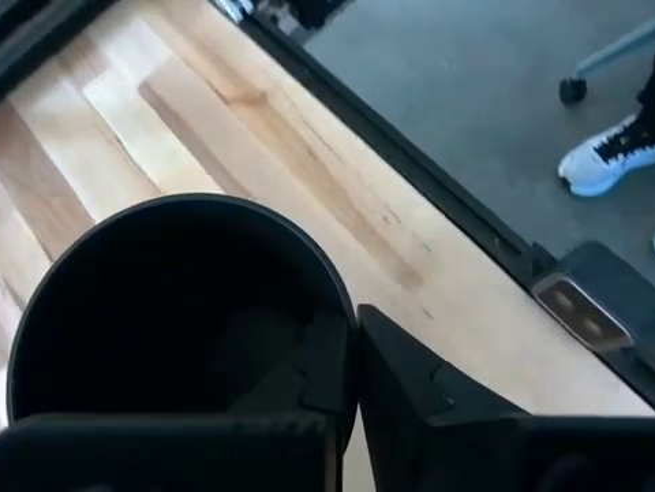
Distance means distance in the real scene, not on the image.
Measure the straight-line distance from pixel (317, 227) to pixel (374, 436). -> 21.5 cm
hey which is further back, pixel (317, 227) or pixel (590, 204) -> pixel (590, 204)
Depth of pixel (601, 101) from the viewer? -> 120.1 cm
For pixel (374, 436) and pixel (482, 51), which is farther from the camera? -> pixel (482, 51)
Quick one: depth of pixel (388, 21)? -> 139.8 cm
